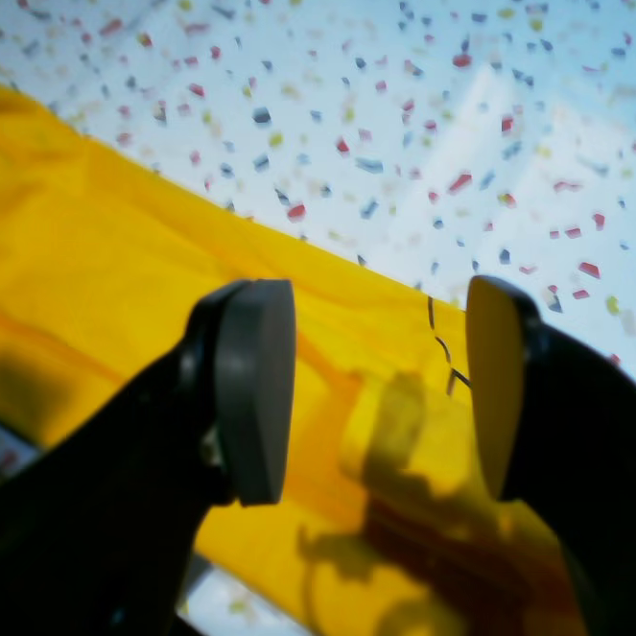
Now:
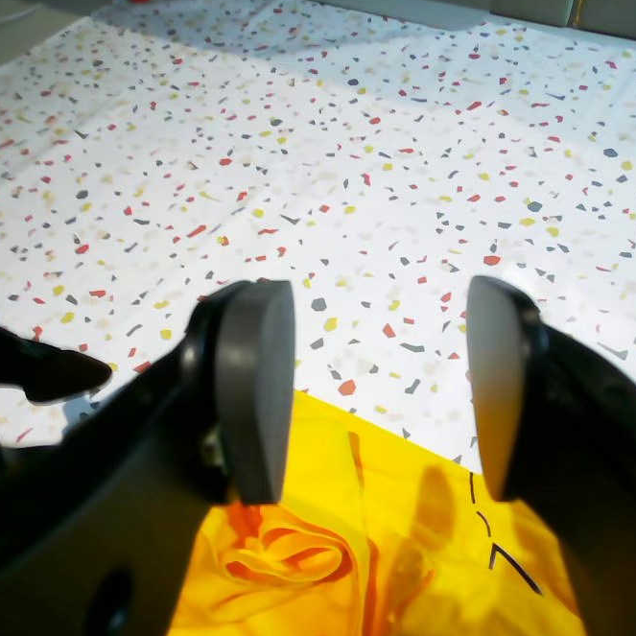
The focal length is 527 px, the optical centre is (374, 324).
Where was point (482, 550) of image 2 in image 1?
[440, 376]
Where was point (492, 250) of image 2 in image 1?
[463, 48]
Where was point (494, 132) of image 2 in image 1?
out of view
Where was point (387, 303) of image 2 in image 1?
[340, 114]
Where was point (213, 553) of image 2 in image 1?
hidden
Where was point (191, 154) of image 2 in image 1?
out of view
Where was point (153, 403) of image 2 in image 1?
on the gripper
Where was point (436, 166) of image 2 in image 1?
out of view
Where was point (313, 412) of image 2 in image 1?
[257, 239]
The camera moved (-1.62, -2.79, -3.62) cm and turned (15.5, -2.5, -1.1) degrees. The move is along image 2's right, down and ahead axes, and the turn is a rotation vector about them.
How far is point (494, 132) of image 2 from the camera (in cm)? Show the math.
Same point in image 1: out of view, so can't triangulate
Estimated depth: about 56.1 cm
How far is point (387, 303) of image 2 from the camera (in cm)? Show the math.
Same point in image 1: (340, 114)
Lens distortion: small
Without the rotation = (340, 114) rotated by (-15.5, 2.5, 1.1) degrees = (367, 266)
Shift in y = 266 - 303 = -37 px
Pixels from centre = 266 - 324 = -58 px
Depth = (focal length * move down - pixels from centre * move ahead) / shift = (527 * (-2.79) - (-58) * (-3.62)) / (-37) = (-1470.33 - 209.96) / (-37) = -1680.29 / (-37) = 45.4 cm
